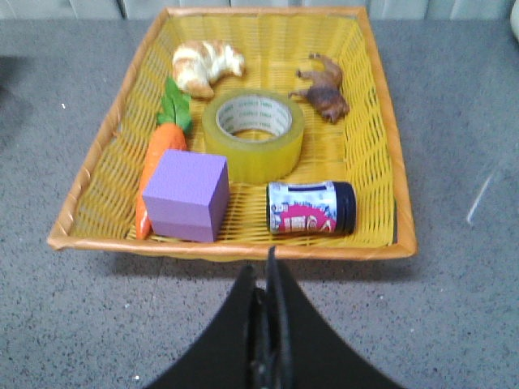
1. which way to nudge the arm for the croissant at x=200, y=61, left or right
left
2. In the gripper's own coordinates, how far up or down is the croissant at x=200, y=61 from its approach axis (centimetres)?
4.0 cm up
3. What is the two-direction offset between the gripper axis and the small brown toy animal at x=323, y=95 (centimetres)?
7.3 cm to the right / 0.4 cm up
4. The small bottle: left or right of the hand?
right
5. remaining fingertip advance to the croissant at x=200, y=61 (centimetres)?
43.2 cm
